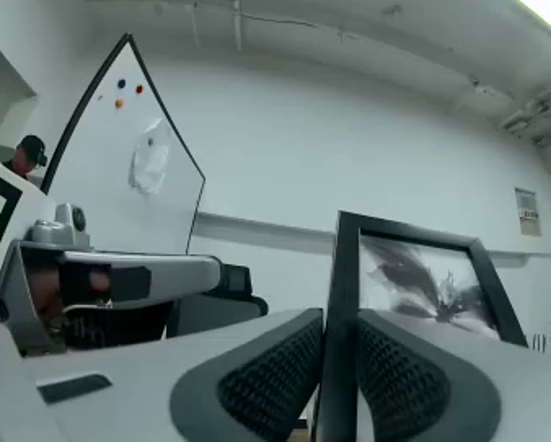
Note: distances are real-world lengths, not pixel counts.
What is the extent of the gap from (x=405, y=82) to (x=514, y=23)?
3.965 feet

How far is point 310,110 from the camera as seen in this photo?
1939 millimetres

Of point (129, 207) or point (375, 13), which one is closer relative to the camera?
point (129, 207)

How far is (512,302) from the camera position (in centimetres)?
169.8

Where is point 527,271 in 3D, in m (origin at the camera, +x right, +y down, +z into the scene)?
(2.592, 0.644, 1.737)

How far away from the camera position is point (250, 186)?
1.790 metres

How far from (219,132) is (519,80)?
121.26 inches

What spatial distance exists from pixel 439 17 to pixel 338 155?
155.3cm

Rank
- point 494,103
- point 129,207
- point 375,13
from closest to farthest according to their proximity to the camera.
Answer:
1. point 129,207
2. point 375,13
3. point 494,103

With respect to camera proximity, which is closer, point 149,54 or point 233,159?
point 233,159

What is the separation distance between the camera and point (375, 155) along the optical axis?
185.8 cm

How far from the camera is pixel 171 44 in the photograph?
207.1cm

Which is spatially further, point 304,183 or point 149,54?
point 149,54

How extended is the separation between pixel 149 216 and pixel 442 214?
2.059m

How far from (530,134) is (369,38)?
8.247 feet

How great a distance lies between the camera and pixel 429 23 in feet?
4.732

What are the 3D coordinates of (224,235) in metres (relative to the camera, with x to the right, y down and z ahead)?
(-0.381, 0.110, 1.885)

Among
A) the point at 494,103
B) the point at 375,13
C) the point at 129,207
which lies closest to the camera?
the point at 129,207

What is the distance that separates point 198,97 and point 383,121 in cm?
163.0

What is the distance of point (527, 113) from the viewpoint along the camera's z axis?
64.60 inches

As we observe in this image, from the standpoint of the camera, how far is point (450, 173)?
1837mm

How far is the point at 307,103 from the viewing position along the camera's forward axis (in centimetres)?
195.1

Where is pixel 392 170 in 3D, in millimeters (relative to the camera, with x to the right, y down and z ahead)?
(948, -413, 1834)
